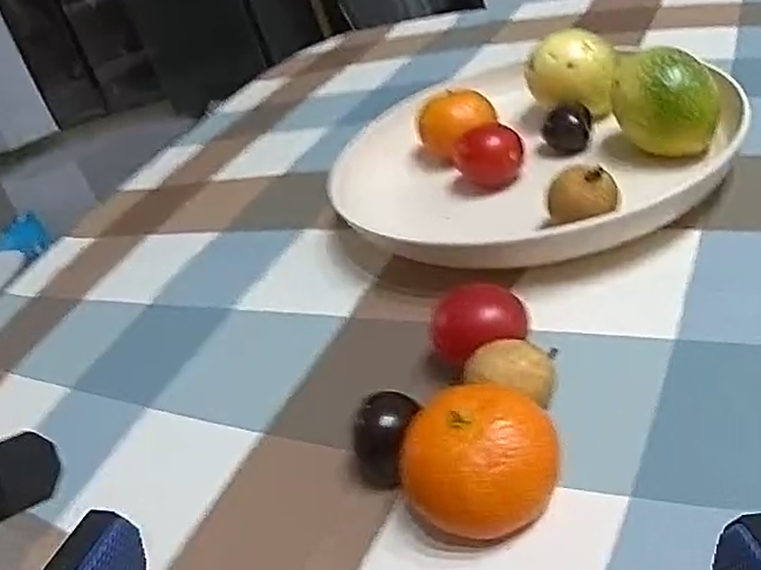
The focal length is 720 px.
Can you tell me whether the orange at 482,446 or the tomato at 475,314 is closer to the camera? Answer: the orange
Checking: how far is the small brown fruit at 580,193 from my camera right now? Say it as you would aloud. Answer: twenty-seven centimetres
How far away from the viewer does the cream plate at 410,204 sit? Say it as you would aloud. Answer: thirty-five centimetres
Tell me the width of the orange at 482,446 in the real world. Say it as you would aloud. Answer: four centimetres
